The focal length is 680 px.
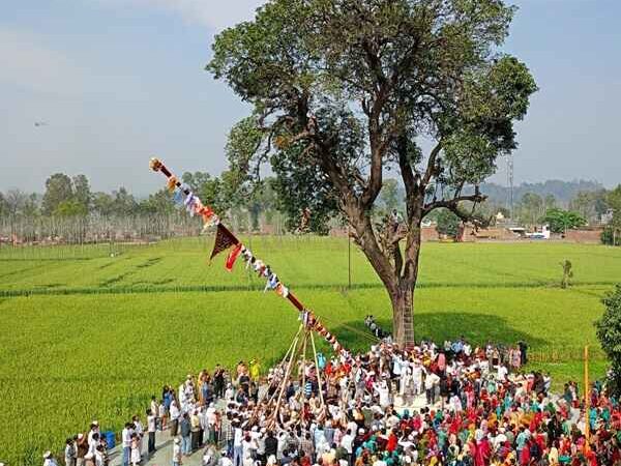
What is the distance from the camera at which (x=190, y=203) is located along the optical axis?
15195mm

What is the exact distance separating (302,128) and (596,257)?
60609 mm

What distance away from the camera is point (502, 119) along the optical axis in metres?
25.8

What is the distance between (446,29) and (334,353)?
46.6 feet

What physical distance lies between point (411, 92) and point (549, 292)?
30.4m

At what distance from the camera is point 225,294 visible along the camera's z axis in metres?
50.7

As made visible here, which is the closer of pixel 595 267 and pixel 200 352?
pixel 200 352

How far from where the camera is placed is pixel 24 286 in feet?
174

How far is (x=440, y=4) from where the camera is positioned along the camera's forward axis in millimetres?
24469

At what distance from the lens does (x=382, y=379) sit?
844 inches

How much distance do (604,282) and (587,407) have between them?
43.7 m

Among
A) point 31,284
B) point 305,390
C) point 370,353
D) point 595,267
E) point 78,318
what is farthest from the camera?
point 595,267

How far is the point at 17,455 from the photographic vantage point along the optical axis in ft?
60.3

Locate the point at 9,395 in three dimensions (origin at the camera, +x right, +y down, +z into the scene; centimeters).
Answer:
(-1083, 583, 2434)

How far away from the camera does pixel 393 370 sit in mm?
22656

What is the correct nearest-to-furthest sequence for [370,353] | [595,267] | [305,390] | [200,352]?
[305,390] < [370,353] < [200,352] < [595,267]

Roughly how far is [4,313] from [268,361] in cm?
2159

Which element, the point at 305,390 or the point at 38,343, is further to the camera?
the point at 38,343

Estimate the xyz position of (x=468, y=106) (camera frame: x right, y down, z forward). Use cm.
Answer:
(584, -469, 2500)

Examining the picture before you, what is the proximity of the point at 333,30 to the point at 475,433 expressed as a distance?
48.8 feet

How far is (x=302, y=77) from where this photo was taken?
80.7 feet

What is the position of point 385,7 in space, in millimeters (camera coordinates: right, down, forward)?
(2618, -7855, 23594)

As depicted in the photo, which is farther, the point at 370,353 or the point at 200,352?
the point at 200,352
